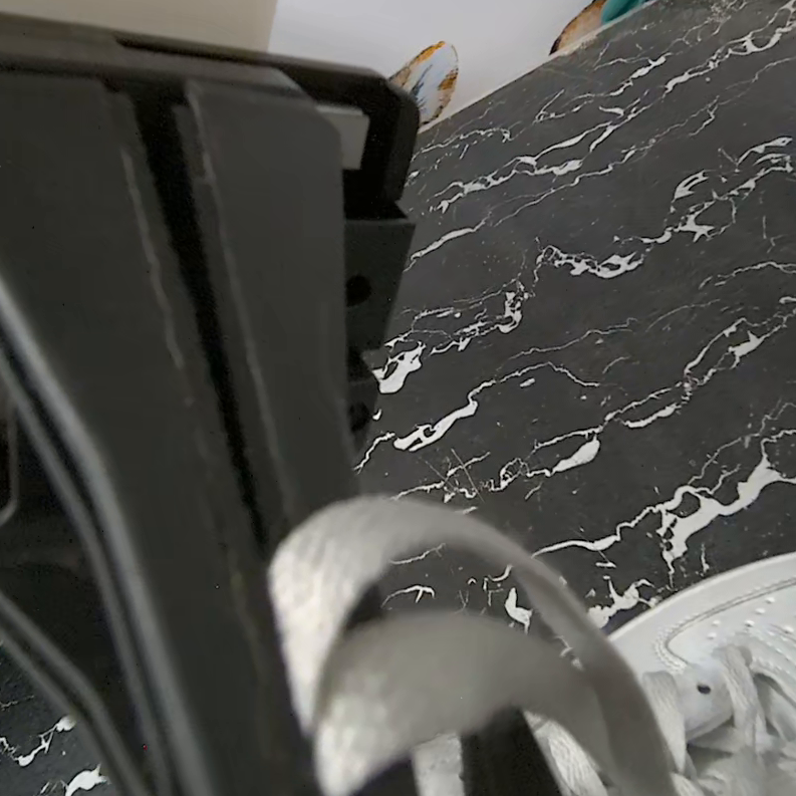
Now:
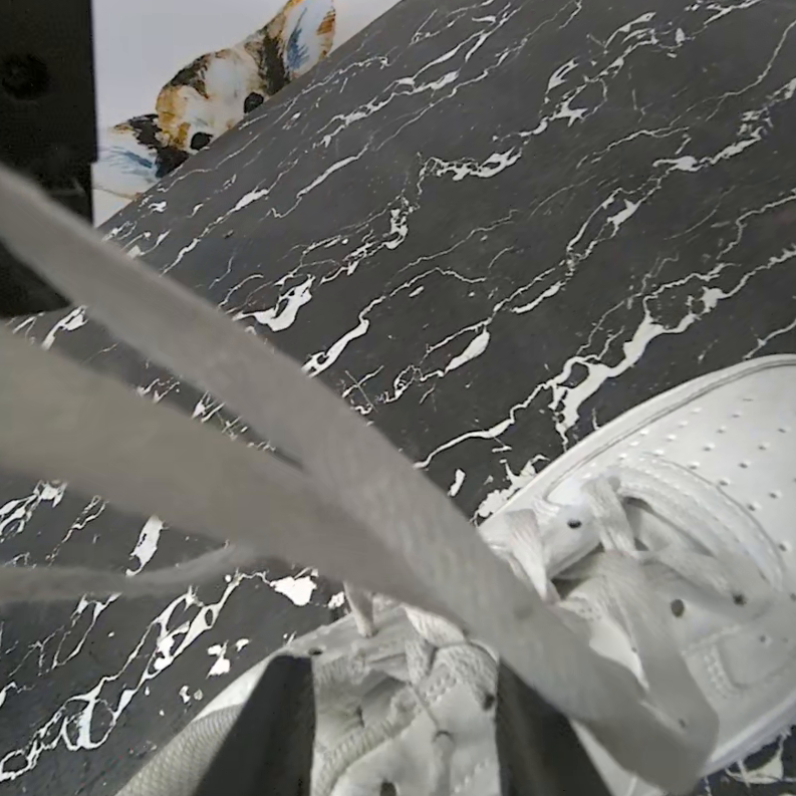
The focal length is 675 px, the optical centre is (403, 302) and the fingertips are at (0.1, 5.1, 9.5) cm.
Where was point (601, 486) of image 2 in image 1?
[733, 656]
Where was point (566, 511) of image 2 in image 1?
[694, 671]
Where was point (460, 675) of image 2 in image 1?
out of view
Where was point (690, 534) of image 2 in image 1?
out of view
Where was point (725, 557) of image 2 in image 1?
out of view
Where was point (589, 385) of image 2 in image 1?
[700, 519]
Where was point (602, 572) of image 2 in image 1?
[735, 750]
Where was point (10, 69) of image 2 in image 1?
[351, 286]
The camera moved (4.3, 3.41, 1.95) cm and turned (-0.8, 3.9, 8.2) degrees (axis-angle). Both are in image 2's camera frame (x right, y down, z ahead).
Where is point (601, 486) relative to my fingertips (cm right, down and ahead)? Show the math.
Same point in image 1: (733, 656)
Lens distortion: small
With the camera's turn undone = (733, 656) rotated by (0.8, -3.9, -8.2) degrees = (720, 588)
Disparity in x = 720 - 601 = 119 px
Pixels from centre = 720 - 403 = 317 px
Depth = (focal length * move right - pixels from centre * move ahead) / disparity = (675 * 4.3 - 317 * 1.95) / 119 = (2902.5 - 618.15) / 119 = 2284.35 / 119 = 19.2 cm
Right of the camera ~ 5.7 cm
Down from the camera ~ 4.9 cm
From the fingertips = (right, down, depth) - fingertips = (5.7, 4.9, 19.2) - (0.1, 5.1, 9.5) = (5.6, -0.2, 9.7) cm
Is that point where the fingertips would close? no
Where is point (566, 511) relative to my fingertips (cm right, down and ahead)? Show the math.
Same point in image 1: (694, 671)
Lens distortion: small
With the camera's turn undone = (694, 671) rotated by (0.8, -3.9, -8.2) degrees = (686, 608)
Disparity in x = 686 - 566 = 120 px
Pixels from centre = 686 - 403 = 283 px
Depth = (focal length * move right - pixels from centre * move ahead) / disparity = (675 * 4.3 - 283 * 1.95) / 120 = (2902.5 - 551.85) / 120 = 2350.65 / 120 = 19.6 cm
Right of the camera ~ 4.8 cm
Down from the camera ~ 5.7 cm
From the fingertips = (right, down, depth) - fingertips = (4.8, 5.7, 19.6) - (0.1, 5.1, 9.5) = (4.7, 0.6, 10.1) cm
Is that point where the fingertips would close? no
